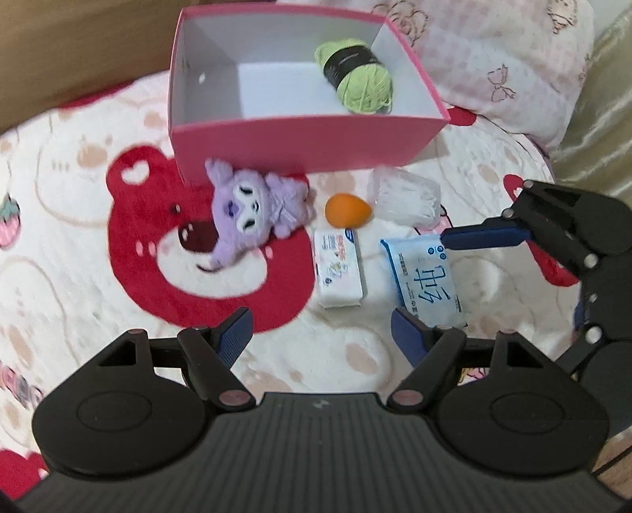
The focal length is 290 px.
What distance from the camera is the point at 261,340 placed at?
26.9 cm

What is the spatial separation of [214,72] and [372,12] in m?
0.246

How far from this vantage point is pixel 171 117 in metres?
0.209

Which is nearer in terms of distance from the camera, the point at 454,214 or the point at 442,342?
the point at 442,342

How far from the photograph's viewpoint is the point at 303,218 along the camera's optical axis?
30.6cm

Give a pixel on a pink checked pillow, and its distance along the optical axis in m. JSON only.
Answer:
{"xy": [506, 63], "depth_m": 0.364}

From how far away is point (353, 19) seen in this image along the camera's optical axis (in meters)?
0.321

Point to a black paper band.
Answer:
[349,62]

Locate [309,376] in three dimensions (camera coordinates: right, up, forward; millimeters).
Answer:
(-9, -128, 266)

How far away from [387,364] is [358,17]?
44.3 centimetres

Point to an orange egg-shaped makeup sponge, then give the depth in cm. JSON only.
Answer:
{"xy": [348, 210], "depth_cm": 31.1}

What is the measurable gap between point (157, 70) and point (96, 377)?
1.394 feet

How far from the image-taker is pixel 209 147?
9.30 inches

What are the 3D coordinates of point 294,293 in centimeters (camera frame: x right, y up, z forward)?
(-2.4, -4.9, 29.5)

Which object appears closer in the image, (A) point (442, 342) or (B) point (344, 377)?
(A) point (442, 342)

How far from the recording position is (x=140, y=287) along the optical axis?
255mm

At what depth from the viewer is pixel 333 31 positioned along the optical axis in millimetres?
338

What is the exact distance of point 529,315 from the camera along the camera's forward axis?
13.65 inches

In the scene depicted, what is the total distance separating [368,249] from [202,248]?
0.180 m

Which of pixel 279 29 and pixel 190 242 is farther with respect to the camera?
pixel 279 29
